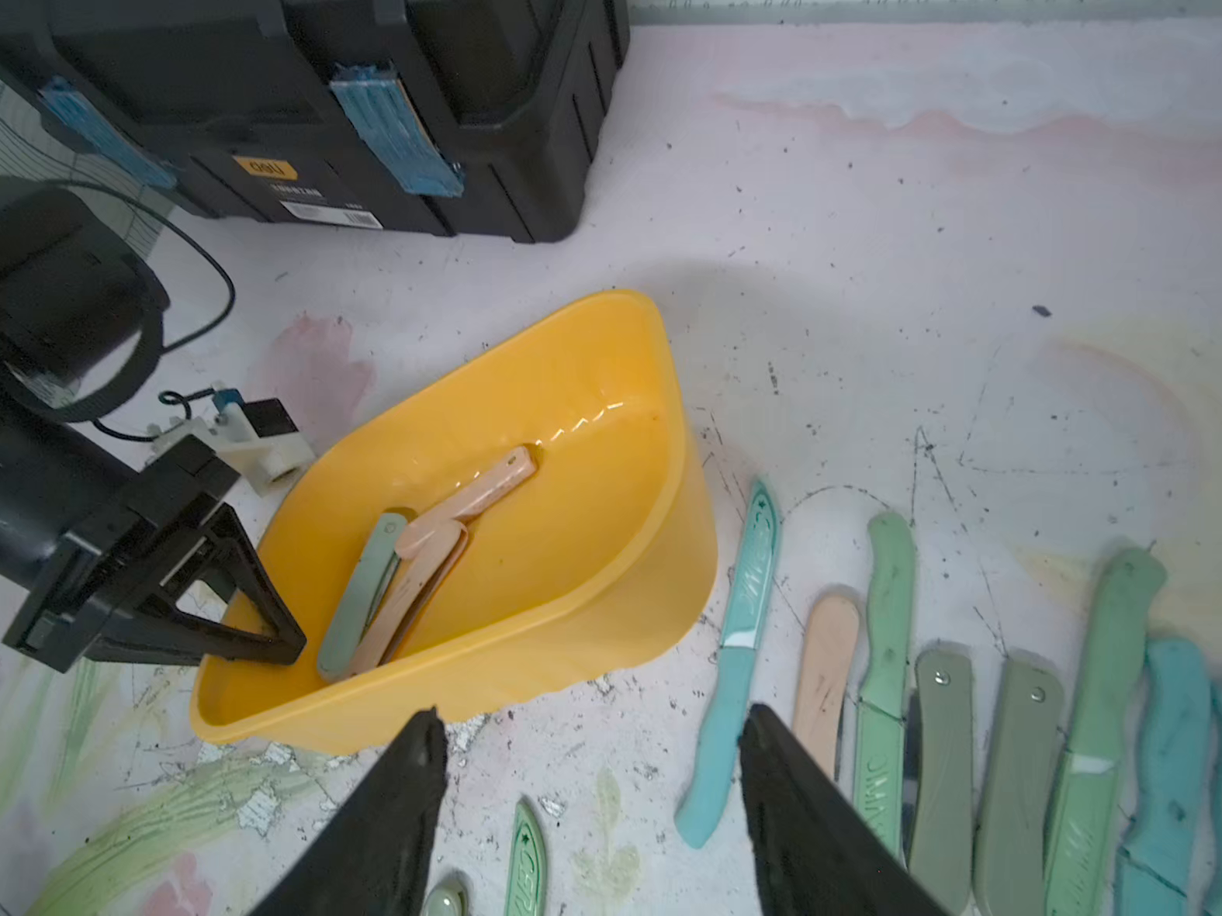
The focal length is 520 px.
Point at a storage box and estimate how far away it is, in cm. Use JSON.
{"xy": [613, 623], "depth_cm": 18.2}
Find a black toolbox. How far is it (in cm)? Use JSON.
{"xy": [297, 106], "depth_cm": 29.9}
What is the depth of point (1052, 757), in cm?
22.5
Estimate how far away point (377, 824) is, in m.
0.068
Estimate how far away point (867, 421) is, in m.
0.286
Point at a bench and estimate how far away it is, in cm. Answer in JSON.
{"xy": [893, 307], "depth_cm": 30.0}
